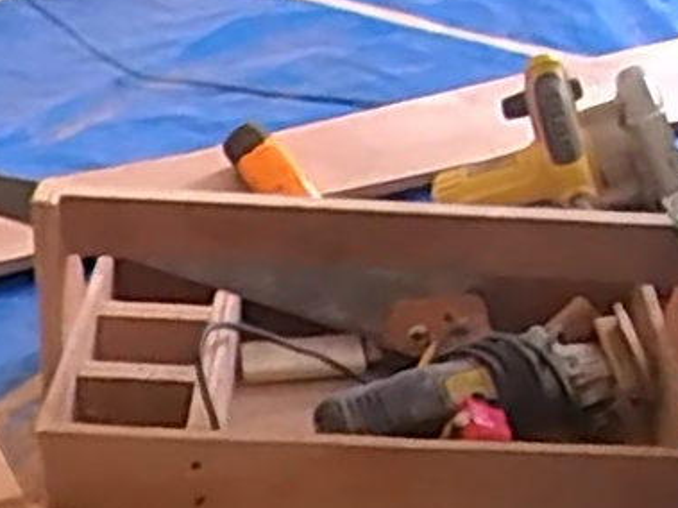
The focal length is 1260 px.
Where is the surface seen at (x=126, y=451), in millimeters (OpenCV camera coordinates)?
(-151, 140, 886)

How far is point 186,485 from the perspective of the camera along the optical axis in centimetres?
87.6

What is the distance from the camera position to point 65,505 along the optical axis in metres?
0.911

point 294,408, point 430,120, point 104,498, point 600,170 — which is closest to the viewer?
point 104,498

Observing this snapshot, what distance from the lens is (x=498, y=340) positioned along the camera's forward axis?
3.206 feet

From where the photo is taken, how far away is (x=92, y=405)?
0.953 m

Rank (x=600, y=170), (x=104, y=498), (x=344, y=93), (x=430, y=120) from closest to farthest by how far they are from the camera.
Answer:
1. (x=104, y=498)
2. (x=600, y=170)
3. (x=430, y=120)
4. (x=344, y=93)

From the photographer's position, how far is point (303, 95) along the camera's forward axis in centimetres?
163.5

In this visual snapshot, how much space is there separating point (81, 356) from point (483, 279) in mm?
331

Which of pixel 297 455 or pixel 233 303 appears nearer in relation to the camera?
pixel 297 455

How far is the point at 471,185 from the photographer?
3.917 ft

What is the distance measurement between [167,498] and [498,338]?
285 mm

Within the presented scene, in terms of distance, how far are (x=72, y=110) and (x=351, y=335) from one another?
0.608 m

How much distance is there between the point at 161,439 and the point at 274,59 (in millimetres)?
938

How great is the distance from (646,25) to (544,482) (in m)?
1.095

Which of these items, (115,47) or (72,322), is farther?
(115,47)

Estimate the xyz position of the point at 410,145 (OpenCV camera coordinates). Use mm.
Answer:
(81, -122, 1442)

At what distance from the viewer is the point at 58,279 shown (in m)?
0.933

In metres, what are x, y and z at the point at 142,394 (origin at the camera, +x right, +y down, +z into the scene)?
(-0.148, 0.106, 0.946)

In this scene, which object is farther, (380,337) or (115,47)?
(115,47)

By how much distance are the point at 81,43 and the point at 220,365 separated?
0.748 metres

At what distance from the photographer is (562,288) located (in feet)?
3.436

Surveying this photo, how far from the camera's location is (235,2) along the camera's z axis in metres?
1.884
